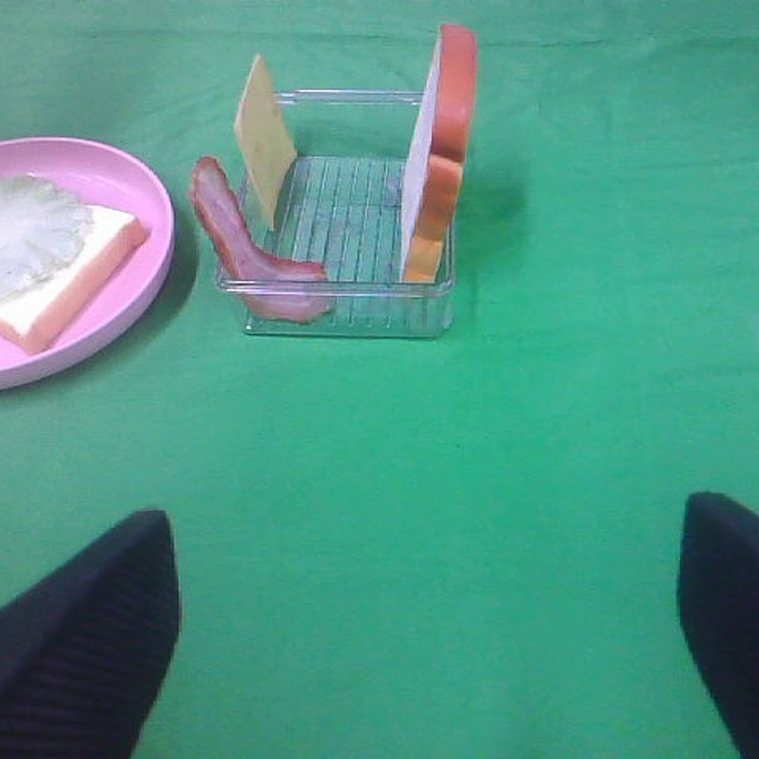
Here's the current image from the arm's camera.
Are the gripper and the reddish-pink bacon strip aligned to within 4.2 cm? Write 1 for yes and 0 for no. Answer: 0
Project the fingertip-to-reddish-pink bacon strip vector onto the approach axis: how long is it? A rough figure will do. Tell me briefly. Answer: Around 33 cm to go.
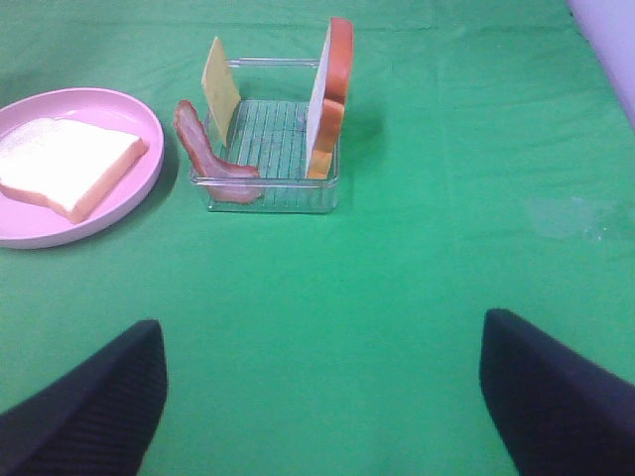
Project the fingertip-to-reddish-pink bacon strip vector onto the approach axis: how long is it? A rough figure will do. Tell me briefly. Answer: Around 34 cm to go.
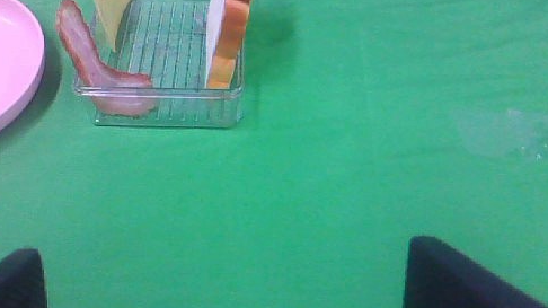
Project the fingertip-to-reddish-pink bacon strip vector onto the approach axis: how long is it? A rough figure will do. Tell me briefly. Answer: Around 34 cm to go.
